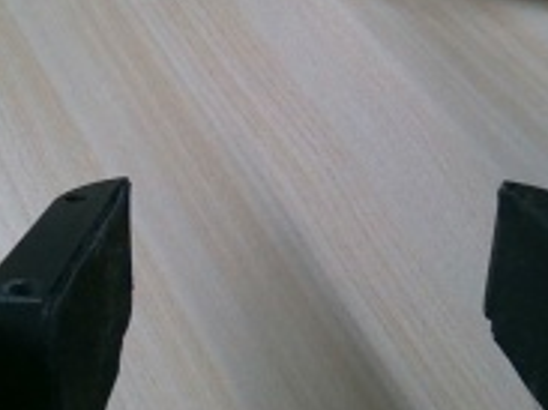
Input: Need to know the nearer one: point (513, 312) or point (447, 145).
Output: point (513, 312)
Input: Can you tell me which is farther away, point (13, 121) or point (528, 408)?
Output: point (13, 121)
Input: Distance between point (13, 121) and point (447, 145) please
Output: 12.0 cm
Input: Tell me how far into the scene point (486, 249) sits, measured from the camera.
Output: 16.2 cm
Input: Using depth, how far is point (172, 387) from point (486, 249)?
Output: 8.3 cm
